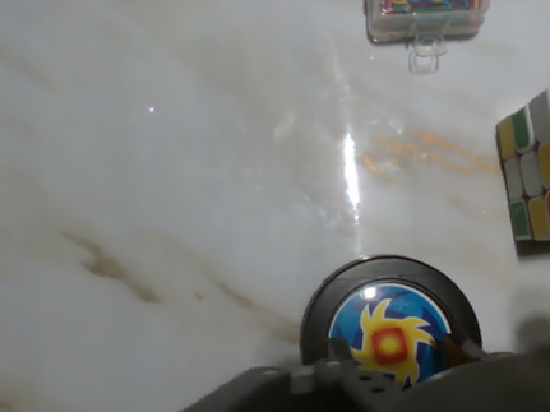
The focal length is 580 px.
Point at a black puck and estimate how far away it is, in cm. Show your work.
Location: (389, 305)
Edges: (312, 300), (480, 340)
Span in the image = √((480 - 312)² + (340 - 300)²) = 173 px
True span ≈ 7.0 cm
Distance = focal length × true span / span in the image = 580 × 7.0 / 173 = 23.5 cm
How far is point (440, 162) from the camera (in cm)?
26.7
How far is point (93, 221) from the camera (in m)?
0.271
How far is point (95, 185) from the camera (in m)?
0.273
